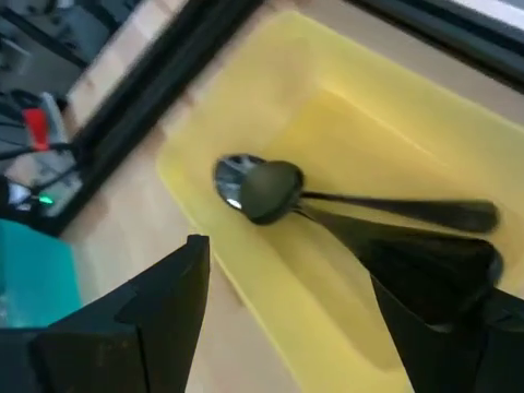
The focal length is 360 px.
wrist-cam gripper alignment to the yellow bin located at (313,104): Right: 2.5 centimeters and up: 2.6 centimeters.
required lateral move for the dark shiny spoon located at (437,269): Right.
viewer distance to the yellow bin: 25.8 centimeters.
